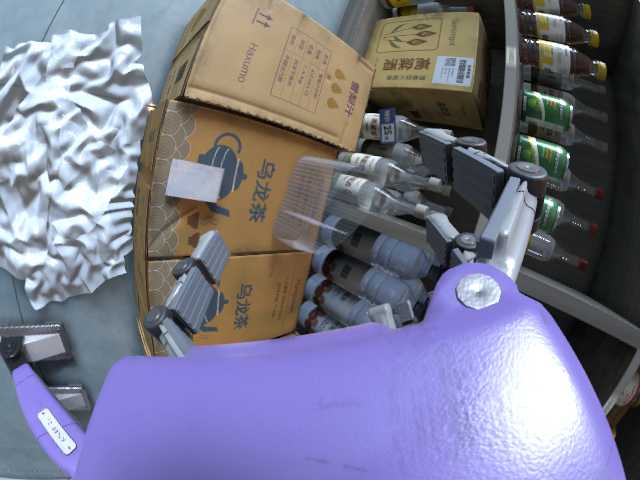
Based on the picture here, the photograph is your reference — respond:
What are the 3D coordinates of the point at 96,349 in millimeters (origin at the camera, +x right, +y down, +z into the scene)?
(-536, 263, 384)

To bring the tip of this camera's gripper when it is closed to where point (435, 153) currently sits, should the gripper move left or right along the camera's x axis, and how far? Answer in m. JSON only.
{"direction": "right", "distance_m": 0.055}

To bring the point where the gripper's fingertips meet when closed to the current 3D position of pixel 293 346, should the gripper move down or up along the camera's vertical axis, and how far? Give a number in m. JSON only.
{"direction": "down", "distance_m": 0.033}

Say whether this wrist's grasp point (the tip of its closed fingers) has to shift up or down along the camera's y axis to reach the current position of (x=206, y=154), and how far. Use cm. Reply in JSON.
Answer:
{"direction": "up", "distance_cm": 9.7}

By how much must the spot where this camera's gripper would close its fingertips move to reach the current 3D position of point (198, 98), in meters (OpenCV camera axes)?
(-0.147, -0.157, 0.096)

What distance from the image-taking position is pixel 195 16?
0.869ft

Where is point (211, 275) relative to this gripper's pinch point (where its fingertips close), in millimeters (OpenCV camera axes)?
(-62, 34, -15)

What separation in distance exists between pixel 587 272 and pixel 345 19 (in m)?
1.03

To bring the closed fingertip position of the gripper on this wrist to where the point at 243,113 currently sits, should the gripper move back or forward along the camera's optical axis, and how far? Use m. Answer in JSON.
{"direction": "forward", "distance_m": 0.149}

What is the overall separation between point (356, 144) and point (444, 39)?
0.38 m

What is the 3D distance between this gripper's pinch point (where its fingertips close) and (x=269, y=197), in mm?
258

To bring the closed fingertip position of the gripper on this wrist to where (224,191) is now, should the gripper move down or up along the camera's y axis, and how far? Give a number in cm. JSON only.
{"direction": "up", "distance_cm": 5.4}

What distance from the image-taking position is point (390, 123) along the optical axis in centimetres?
52.4

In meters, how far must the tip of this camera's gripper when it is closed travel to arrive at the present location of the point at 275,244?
0.29

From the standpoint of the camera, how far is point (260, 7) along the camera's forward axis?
23.2cm

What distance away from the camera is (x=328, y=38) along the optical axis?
328 millimetres

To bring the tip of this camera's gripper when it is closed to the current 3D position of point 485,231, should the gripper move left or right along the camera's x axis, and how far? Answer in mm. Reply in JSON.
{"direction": "right", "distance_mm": 35}

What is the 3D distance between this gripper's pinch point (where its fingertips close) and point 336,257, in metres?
0.52

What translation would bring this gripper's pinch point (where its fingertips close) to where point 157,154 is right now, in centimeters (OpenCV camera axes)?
(-19.5, -8.8, 9.6)

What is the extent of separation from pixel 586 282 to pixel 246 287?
2.922 ft
